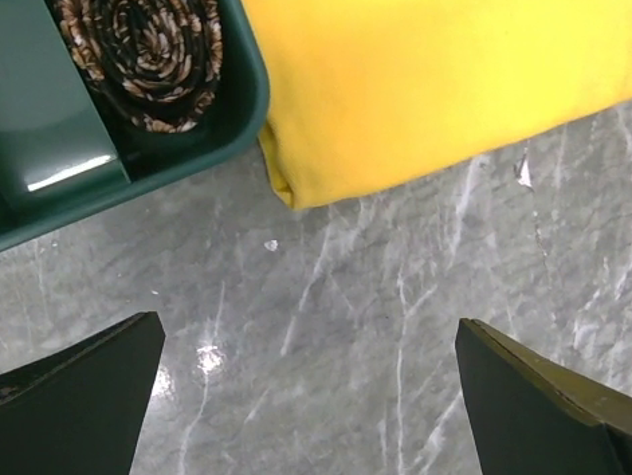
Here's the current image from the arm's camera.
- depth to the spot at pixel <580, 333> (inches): 15.0
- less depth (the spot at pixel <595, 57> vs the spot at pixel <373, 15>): spot at pixel <373, 15>
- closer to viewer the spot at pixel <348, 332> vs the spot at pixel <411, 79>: spot at pixel <411, 79>
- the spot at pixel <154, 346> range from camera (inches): 5.7
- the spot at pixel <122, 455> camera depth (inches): 4.8
